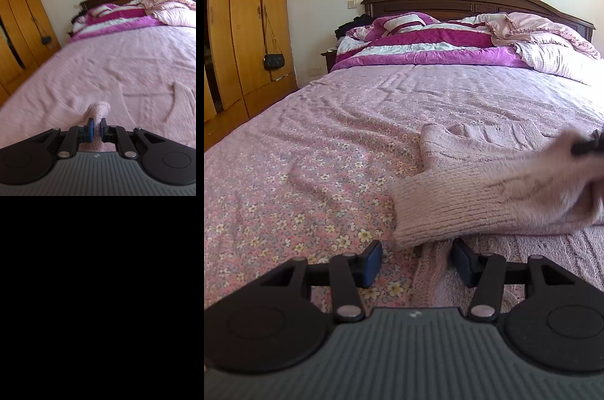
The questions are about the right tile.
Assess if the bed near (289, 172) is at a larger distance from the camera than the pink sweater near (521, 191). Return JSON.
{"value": true}
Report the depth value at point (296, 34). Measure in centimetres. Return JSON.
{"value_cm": 176.9}
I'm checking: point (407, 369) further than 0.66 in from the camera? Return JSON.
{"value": true}
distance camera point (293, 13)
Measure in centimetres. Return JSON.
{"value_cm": 160.2}
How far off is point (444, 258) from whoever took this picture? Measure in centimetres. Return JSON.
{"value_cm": 14.5}
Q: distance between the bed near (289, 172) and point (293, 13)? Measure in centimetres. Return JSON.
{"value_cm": 257.8}
